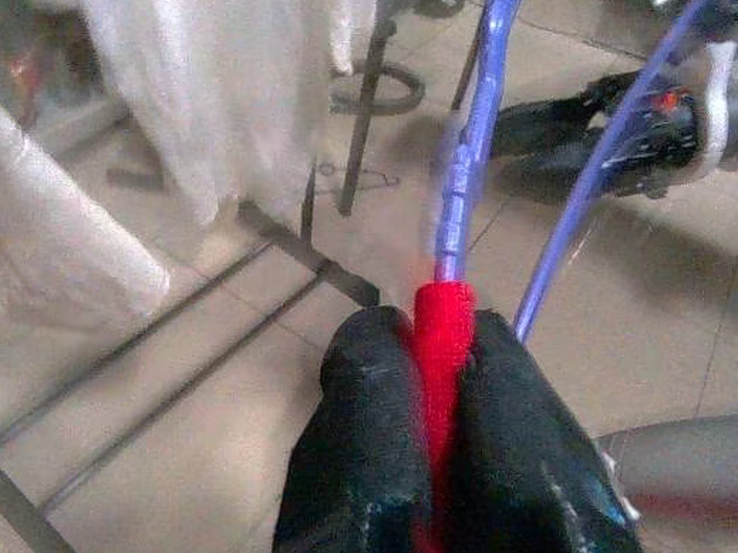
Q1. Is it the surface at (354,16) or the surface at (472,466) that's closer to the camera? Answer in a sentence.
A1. The surface at (472,466) is nearer.

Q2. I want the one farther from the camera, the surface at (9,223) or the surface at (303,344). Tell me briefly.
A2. Looks like the surface at (303,344).

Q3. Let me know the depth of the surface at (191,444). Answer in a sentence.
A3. It's about 37.8 inches away.

